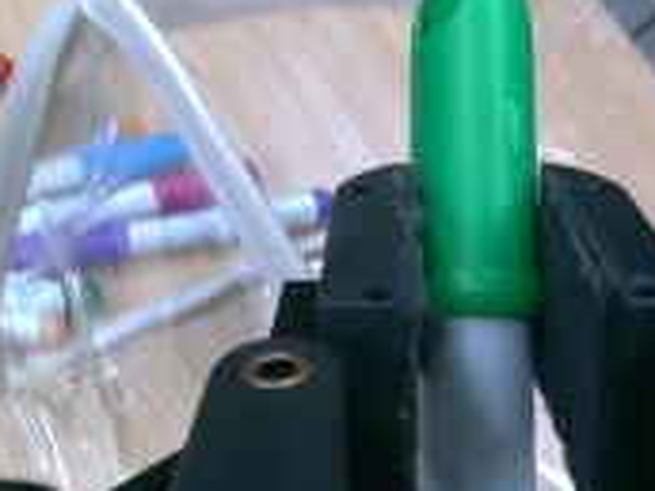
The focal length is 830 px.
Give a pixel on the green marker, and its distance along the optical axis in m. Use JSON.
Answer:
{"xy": [474, 100], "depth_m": 0.103}

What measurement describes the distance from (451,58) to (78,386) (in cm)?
26.1

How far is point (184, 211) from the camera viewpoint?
36.1 cm

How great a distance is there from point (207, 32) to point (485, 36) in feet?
1.097

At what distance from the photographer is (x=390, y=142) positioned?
40.8 centimetres

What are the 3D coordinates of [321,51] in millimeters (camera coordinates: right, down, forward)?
(-2, -102, 428)

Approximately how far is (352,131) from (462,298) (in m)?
0.322

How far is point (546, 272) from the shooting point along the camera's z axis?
0.092m

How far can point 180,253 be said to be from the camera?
36.4 centimetres

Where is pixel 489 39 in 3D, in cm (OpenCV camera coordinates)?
(2.2, -2.8, 10.8)

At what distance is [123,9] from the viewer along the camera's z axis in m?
0.160

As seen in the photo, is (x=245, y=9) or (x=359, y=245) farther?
(x=245, y=9)

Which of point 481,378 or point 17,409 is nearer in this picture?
point 481,378

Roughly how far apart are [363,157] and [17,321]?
0.554ft

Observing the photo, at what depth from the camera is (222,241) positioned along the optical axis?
0.367m

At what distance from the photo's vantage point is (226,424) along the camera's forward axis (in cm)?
6.4

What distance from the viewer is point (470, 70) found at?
106 mm

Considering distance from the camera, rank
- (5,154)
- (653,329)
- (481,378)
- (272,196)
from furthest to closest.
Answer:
(272,196) > (5,154) > (481,378) > (653,329)
